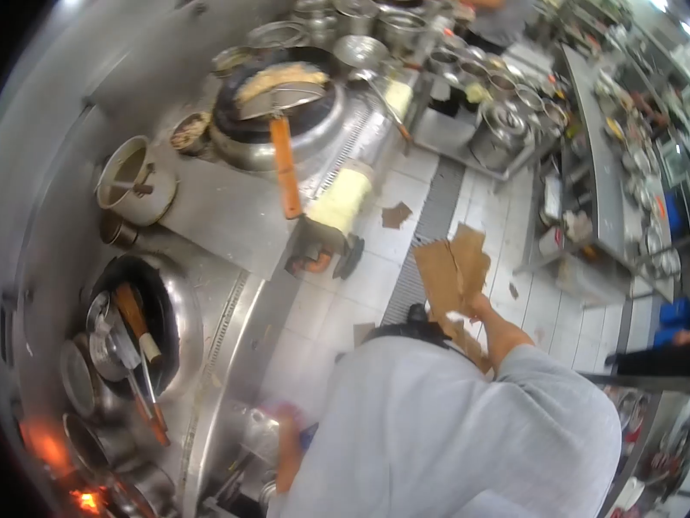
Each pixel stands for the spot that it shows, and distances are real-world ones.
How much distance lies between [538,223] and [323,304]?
1.488 metres

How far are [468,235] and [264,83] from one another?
1.480 metres

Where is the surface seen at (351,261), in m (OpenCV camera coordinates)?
(0.029, 0.010, 1.239)

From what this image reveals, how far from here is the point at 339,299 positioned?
60.48 inches

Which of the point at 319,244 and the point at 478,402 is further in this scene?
the point at 319,244

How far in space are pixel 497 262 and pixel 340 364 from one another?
1.521 m

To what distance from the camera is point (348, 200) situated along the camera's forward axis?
0.782m

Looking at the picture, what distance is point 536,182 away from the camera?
154.5 centimetres

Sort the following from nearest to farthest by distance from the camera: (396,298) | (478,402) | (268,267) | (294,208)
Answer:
(478,402) < (294,208) < (268,267) < (396,298)

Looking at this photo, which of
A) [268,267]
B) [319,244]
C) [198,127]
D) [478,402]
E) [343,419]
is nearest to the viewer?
[478,402]

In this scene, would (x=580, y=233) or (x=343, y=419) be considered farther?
(x=580, y=233)

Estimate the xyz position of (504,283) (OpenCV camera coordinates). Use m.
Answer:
(1.054, 0.164, 1.523)

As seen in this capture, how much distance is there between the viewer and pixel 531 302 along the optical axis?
146.2 centimetres

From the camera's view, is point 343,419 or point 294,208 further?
point 294,208

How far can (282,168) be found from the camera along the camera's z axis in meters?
0.569

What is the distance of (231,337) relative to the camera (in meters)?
0.721

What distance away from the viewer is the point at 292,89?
664 mm

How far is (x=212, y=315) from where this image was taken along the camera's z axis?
0.792 m

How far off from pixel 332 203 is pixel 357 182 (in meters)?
0.108

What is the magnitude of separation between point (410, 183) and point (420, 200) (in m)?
0.135

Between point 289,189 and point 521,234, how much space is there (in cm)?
173.8

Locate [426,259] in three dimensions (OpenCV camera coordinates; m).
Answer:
(0.496, 0.000, 1.573)

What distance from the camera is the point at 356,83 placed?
3.217 ft
